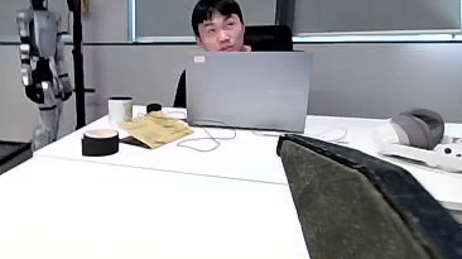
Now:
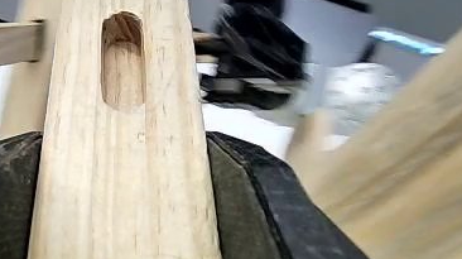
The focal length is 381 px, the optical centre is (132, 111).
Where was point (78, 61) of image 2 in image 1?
moved
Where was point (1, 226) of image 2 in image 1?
on the gripper
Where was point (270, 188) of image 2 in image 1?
on the gripper
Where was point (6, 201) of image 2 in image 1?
on the gripper
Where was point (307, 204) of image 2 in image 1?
on the gripper
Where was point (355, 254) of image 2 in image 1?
on the gripper
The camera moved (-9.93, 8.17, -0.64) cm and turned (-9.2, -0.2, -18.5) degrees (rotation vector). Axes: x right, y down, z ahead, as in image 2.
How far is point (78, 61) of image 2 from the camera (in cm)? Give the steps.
In image 1: it moved, so can't triangulate
Depth by eye ≈ 10.1 cm
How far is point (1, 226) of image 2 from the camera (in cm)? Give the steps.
In image 1: it moves with the camera, so can't triangulate
Depth by eye ≈ 6.8 cm
